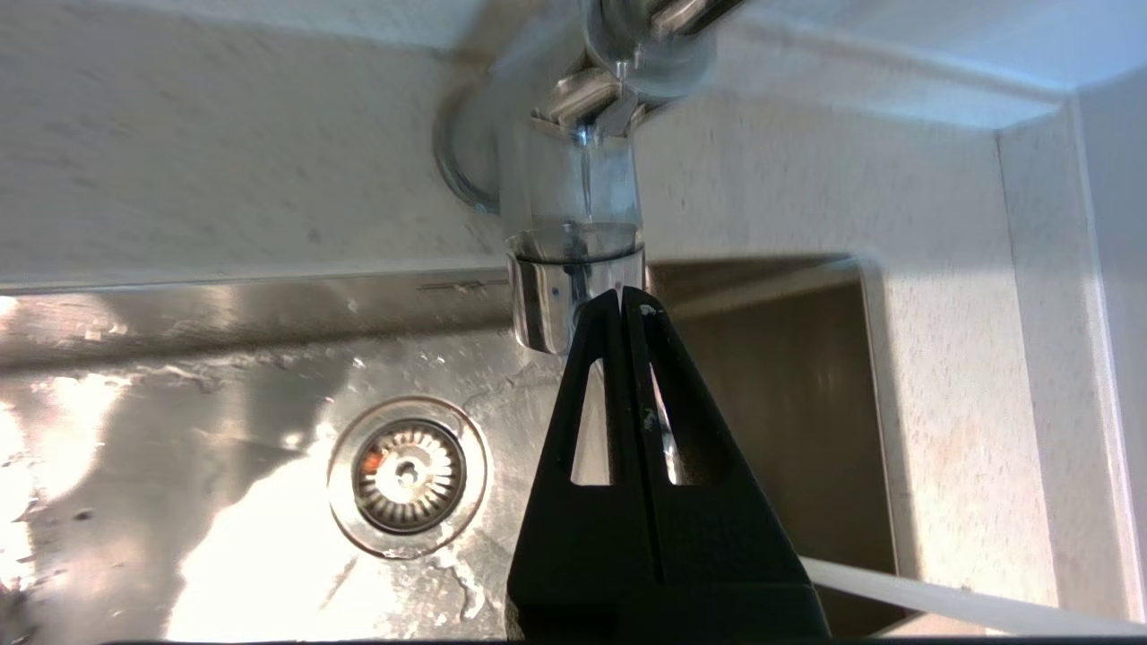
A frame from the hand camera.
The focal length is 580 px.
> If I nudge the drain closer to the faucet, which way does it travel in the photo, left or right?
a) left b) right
b
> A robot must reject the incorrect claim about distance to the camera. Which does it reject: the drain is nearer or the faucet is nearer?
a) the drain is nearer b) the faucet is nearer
a
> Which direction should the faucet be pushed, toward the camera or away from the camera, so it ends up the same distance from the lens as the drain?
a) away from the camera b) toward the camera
a
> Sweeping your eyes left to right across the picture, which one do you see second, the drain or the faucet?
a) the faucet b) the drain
a
